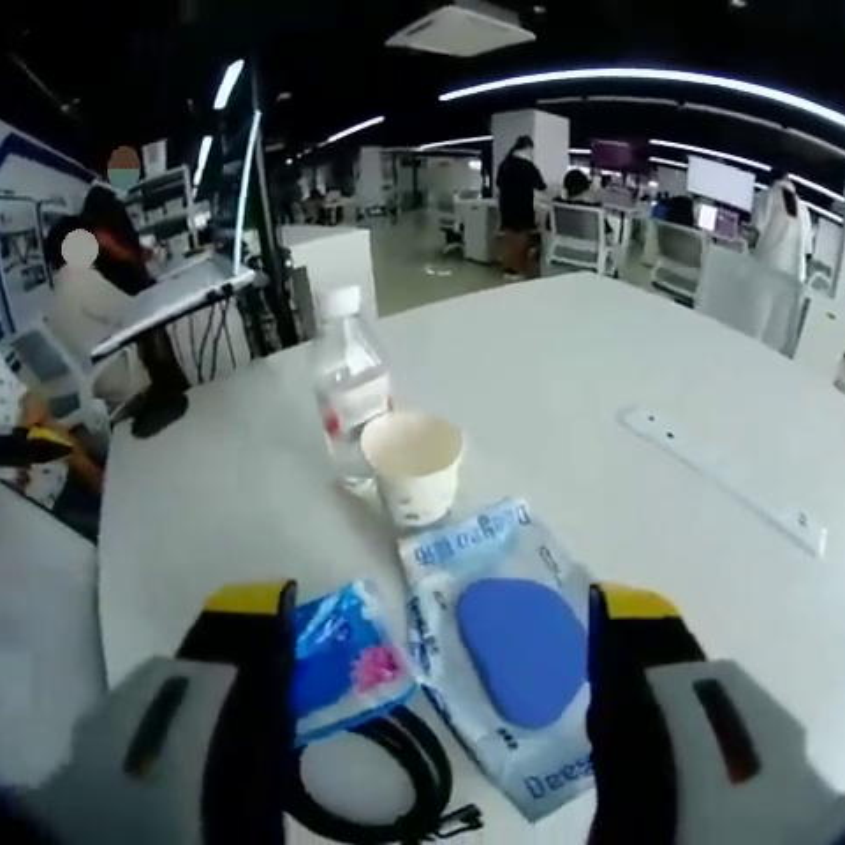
<question>Which way in the image, up or down, should the robot move the long white power strip to put it at the blue tissue pack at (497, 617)?</question>
<answer>Down.</answer>
<question>If the robot picked up the blue tissue pack, would it need to carry it left or right to reach the long white power strip?</question>
<answer>Right.</answer>
<question>Looking at this image, is the cream paper cup placed to the right or the left of the long white power strip?</question>
<answer>Left.</answer>
<question>The location of the bottle at (352, 377): how do I move the cream paper cup at (414, 449) there, using the camera's left/right, up/down and forward/back?</question>
<answer>Left by 0.043 m, up by 0.050 m and back by 0.001 m.</answer>
<question>Given a maximum jaw aperture of 0.023 m, is the cream paper cup too wide to be grasped between the jaws?</question>
<answer>Yes.</answer>
<question>The long white power strip doesn't move, so does the cream paper cup have to travel farther from the camera or closer to the camera to get to it?</question>
<answer>Farther.</answer>
